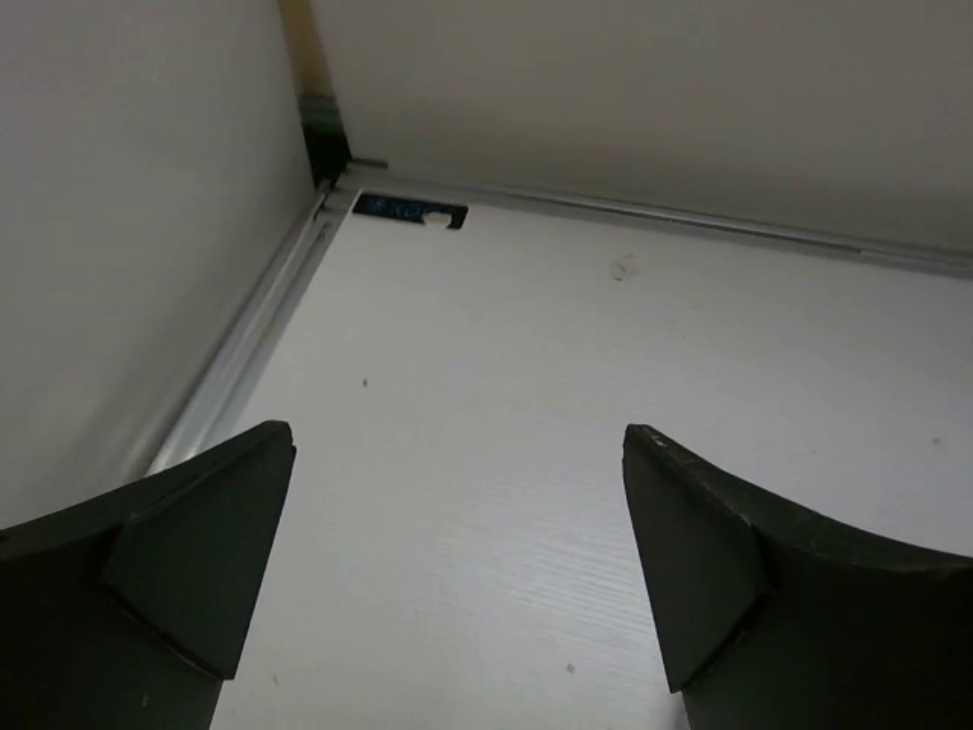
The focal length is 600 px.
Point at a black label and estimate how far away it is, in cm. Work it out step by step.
Pixel: (383, 206)
Opposite edges: (357, 203), (464, 218)
Apparent span = sqrt((464 - 357)**2 + (218 - 203)**2) = 108 px
Physical span ~ 10.8 cm
Distance from the camera = focal length * physical span / apparent span = 600 * 10.8 / 108 = 60.0 cm
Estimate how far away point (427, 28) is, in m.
0.498
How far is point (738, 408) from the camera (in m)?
0.444
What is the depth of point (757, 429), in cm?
43.3
